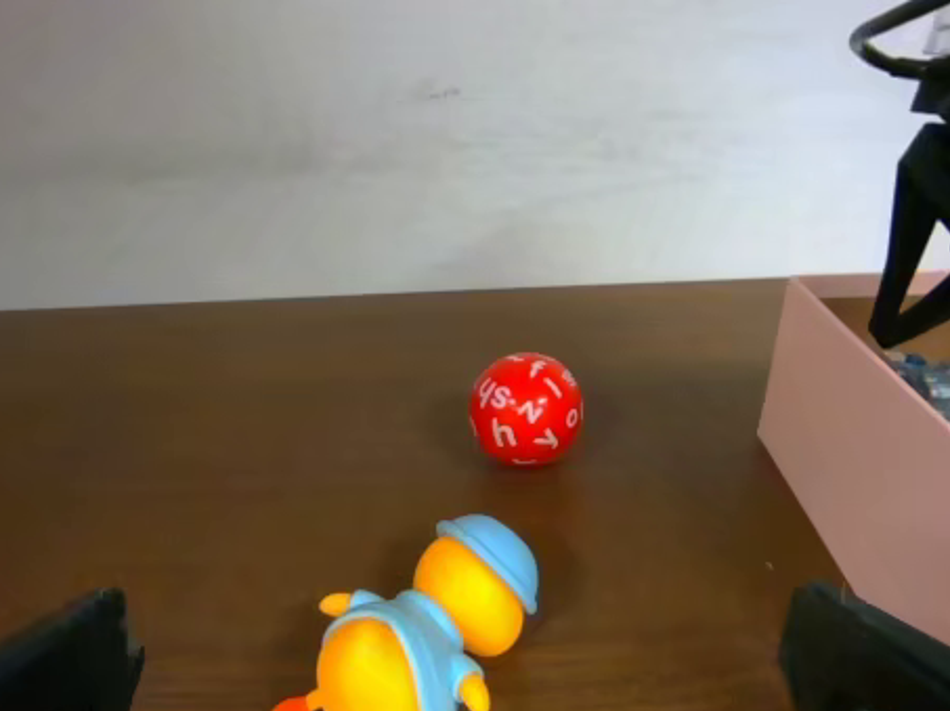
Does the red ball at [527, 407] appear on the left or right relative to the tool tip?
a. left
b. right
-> b
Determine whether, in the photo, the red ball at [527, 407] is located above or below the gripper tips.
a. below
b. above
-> b
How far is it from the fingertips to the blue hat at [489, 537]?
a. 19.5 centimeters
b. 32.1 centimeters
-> a
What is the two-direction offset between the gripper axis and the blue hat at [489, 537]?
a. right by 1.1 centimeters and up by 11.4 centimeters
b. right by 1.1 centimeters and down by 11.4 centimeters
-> b
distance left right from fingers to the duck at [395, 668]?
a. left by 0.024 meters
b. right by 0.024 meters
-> a
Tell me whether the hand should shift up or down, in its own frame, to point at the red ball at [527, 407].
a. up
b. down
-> b
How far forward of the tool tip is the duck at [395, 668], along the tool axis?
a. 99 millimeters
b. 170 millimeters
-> a
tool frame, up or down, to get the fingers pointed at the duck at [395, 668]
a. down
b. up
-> a
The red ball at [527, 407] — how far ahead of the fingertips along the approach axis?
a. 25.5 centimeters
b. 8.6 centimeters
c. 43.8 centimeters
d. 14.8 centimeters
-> a
